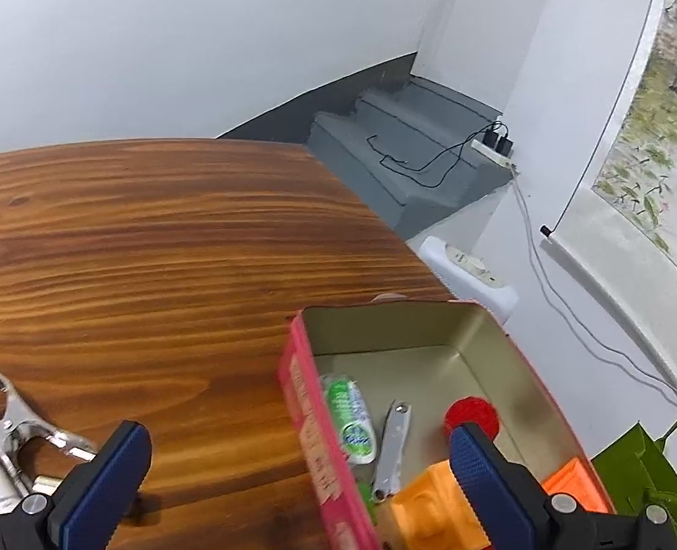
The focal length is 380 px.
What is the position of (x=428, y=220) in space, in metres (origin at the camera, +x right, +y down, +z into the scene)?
(0.319, -0.194, 1.290)

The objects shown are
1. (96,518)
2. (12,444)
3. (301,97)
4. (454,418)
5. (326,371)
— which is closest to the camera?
(96,518)

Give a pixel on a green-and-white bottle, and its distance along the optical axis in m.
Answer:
(350, 418), 0.214 m

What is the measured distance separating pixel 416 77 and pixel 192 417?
2050 mm

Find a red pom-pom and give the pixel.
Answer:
(473, 418)

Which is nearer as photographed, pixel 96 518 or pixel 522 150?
pixel 96 518

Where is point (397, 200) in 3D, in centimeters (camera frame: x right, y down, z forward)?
(20.0, -25.4, 124.5)

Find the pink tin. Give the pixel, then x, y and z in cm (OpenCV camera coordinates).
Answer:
[311,425], at (-1.4, 8.2, 19.4)

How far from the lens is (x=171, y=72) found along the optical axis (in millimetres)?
1383

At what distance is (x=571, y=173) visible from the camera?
3.387ft

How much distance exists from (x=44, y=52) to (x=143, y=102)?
22.02 inches

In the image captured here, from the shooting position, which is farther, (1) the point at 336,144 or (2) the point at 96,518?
(1) the point at 336,144

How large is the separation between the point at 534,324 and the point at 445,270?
681mm

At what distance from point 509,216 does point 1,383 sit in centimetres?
143.2

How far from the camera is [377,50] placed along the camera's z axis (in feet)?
5.52

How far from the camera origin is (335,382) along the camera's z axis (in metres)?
0.23

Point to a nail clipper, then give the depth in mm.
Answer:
(394,446), 224 mm

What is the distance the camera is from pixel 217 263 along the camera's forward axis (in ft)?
1.11

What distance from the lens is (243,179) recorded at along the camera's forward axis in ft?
1.66

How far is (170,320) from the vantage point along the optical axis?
26.6 cm

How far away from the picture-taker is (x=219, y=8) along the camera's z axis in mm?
1278
